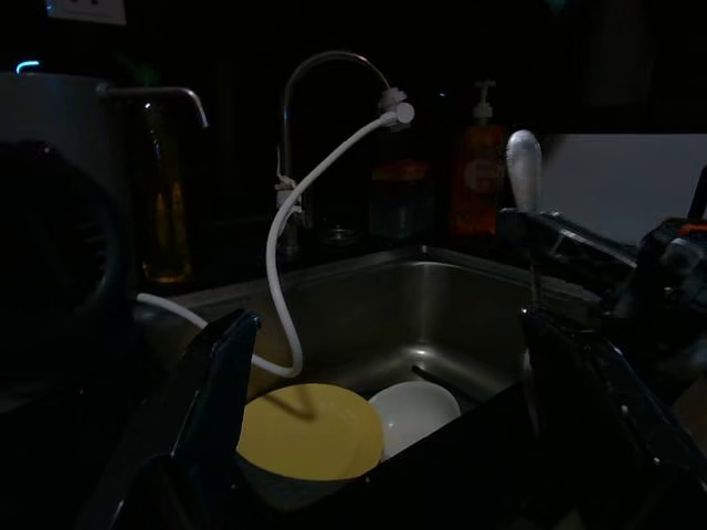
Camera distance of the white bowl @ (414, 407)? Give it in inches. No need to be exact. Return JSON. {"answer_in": 24}
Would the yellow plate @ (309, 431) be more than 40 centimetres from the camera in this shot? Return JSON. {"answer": true}
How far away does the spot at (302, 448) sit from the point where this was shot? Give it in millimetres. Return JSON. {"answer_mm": 566}
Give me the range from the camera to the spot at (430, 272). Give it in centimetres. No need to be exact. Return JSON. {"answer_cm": 77}
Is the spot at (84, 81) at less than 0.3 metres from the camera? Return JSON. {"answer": false}
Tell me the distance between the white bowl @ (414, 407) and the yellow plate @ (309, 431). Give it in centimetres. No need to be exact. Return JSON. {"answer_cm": 14}
